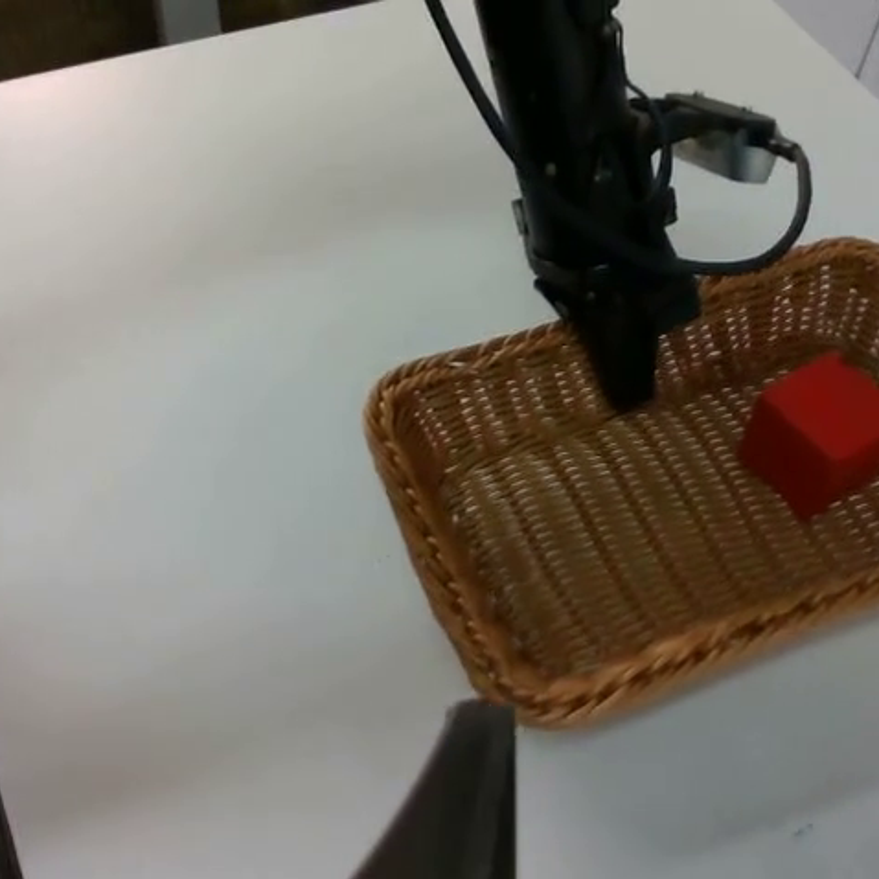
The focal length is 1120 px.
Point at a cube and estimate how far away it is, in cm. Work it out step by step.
Position in the image: (821, 429)
Opposite edges: (768, 484), (872, 380)
Size in pixels = sqrt((872 - 768)**2 + (484 - 380)**2) = 147 px
True size ~ 7.4 cm
Depth = focal length * true size / size in pixels = 1120 * 7.4 / 147 = 56.4 cm
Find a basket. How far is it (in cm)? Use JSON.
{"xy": [523, 681], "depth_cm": 46.4}
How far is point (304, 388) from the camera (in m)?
0.628
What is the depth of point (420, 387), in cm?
55.2
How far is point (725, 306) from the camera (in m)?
0.610
